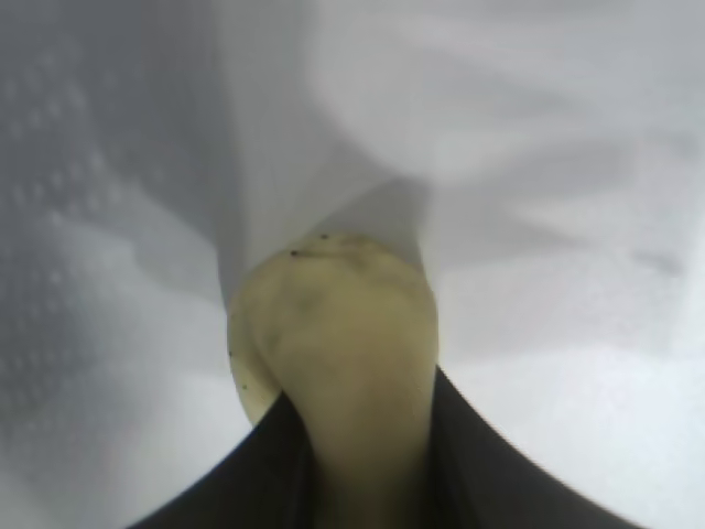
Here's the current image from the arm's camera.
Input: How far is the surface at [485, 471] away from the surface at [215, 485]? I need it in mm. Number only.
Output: 35
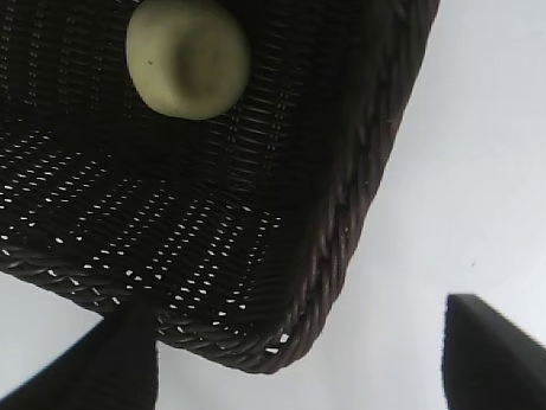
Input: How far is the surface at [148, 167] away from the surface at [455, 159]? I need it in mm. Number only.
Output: 166
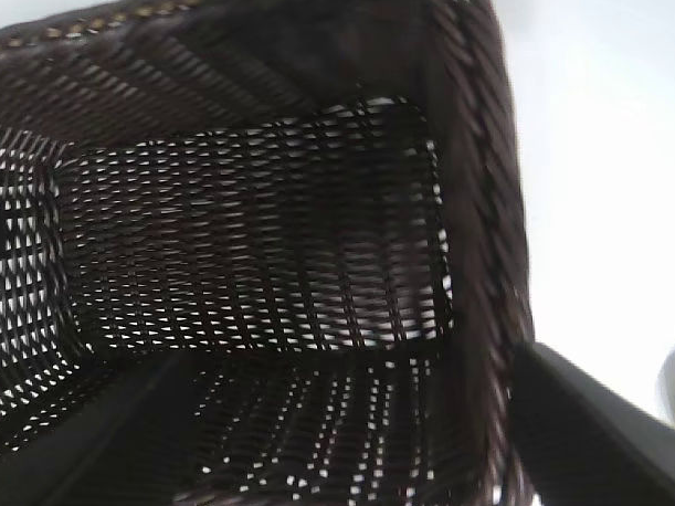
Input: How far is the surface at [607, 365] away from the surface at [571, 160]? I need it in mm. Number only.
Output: 109
